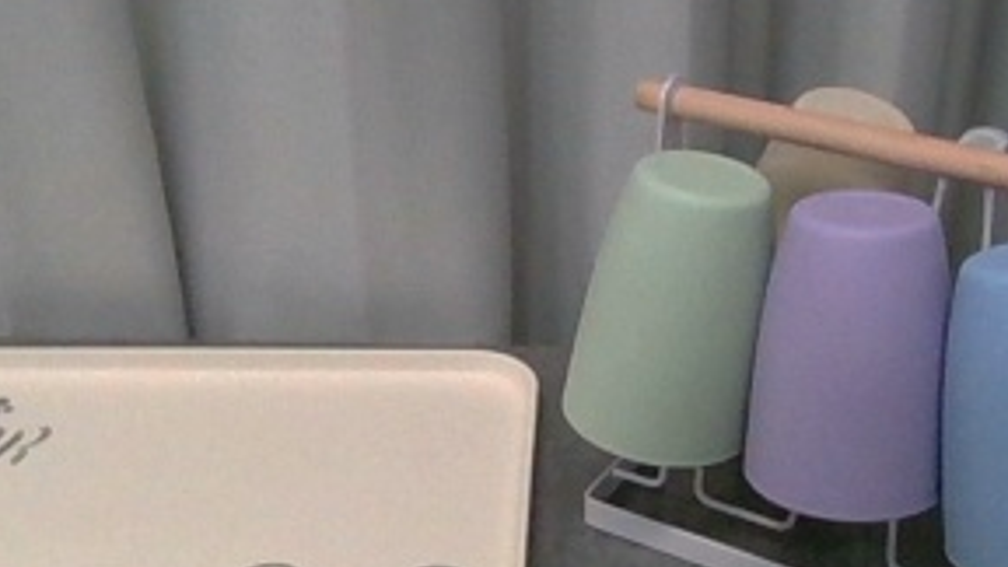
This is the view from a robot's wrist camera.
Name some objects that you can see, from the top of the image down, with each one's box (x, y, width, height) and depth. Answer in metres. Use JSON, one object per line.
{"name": "plastic cup", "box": [756, 88, 158, 146], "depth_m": 0.552}
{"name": "plastic cup", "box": [564, 150, 210, 319], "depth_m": 0.534}
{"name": "plastic cup", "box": [742, 189, 210, 333], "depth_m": 0.496}

